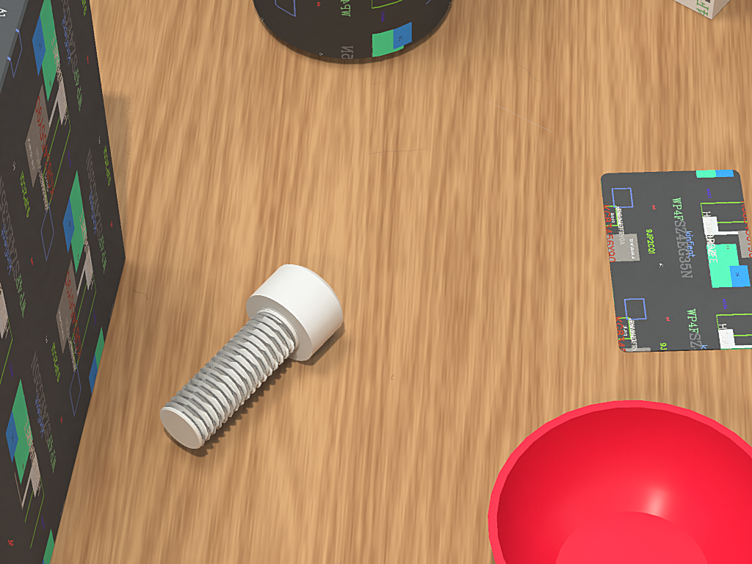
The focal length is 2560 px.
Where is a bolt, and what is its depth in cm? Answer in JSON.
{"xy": [255, 352], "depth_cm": 91.3}
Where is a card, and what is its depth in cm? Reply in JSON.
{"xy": [679, 260], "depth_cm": 96.4}
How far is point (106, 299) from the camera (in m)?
0.937
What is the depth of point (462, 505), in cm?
89.8
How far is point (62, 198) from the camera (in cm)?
84.6
